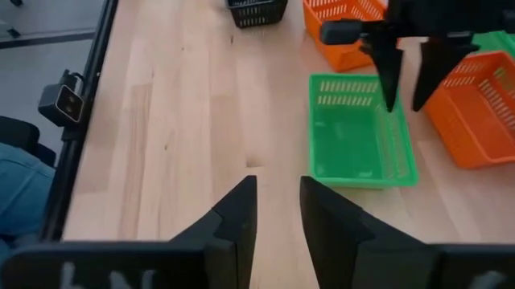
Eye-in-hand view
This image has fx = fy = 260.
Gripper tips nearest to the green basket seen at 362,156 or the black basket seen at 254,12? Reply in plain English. Should be the green basket.
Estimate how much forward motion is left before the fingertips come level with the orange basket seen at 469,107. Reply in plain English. The orange basket seen at 469,107 is 274 mm ahead.
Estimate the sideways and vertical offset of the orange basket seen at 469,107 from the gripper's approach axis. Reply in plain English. Aligning the claw with the orange basket seen at 469,107 in gripper coordinates takes 297 mm right and 25 mm down.
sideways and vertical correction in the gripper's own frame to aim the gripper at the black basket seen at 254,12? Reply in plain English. To center the black basket seen at 254,12 on the tool axis, the gripper moves 16 mm left and 115 mm up.
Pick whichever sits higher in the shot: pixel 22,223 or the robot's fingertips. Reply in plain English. In the shot, the robot's fingertips appear higher than pixel 22,223.
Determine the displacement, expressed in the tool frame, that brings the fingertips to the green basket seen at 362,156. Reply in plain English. Using the gripper's own axes, the move from the fingertips to the green basket seen at 362,156 is 131 mm right, 82 mm down and 226 mm forward.
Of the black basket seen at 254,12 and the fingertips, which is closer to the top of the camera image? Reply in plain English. The black basket seen at 254,12 is closer to the top edge than the fingertips.
